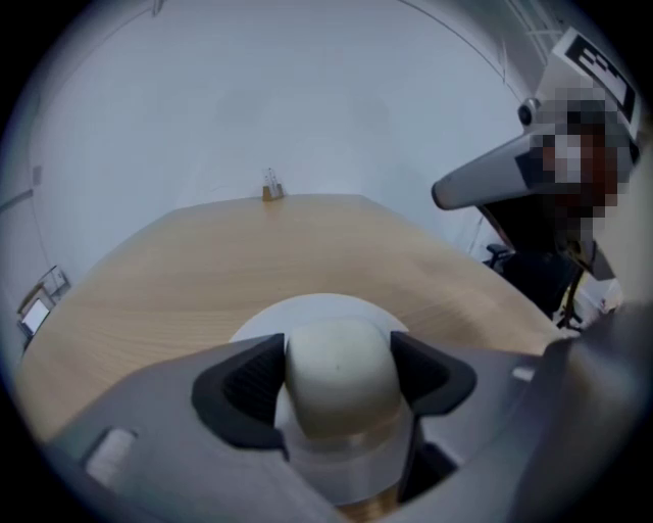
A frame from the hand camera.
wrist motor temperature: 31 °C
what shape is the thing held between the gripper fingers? It's a rounded, roughly egg-like shape with a smooth surface.
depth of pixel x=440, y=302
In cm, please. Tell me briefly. Looks like 17.2 cm.
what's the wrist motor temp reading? 31 °C
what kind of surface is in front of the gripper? a light wood-look tabletop
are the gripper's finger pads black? yes, they're black
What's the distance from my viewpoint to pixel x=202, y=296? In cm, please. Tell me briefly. It's 15.7 cm away.
